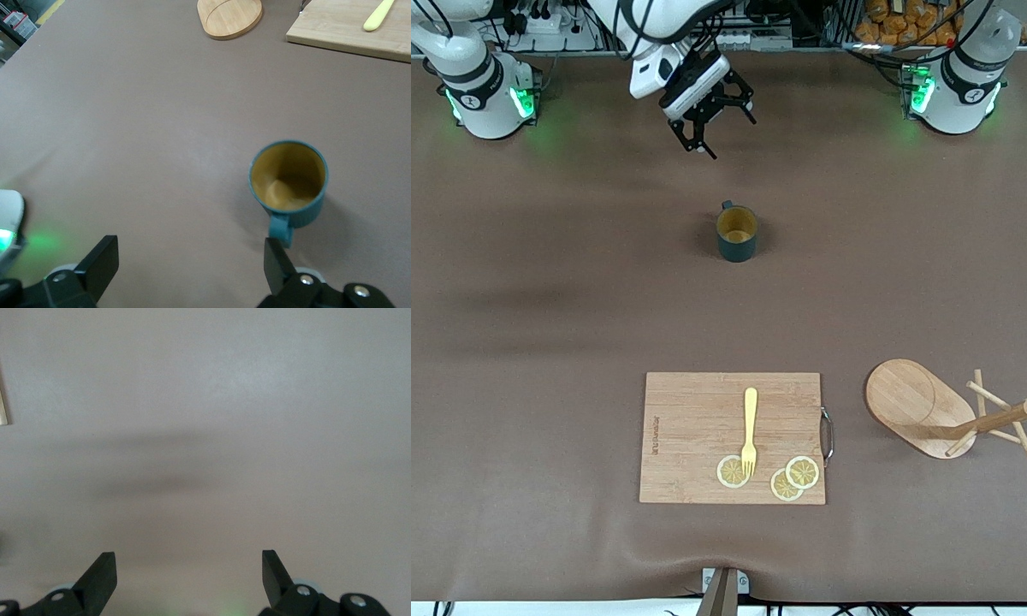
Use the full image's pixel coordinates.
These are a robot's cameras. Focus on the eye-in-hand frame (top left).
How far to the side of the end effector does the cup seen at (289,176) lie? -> 126 millimetres right.
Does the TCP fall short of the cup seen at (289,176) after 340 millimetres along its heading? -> No.
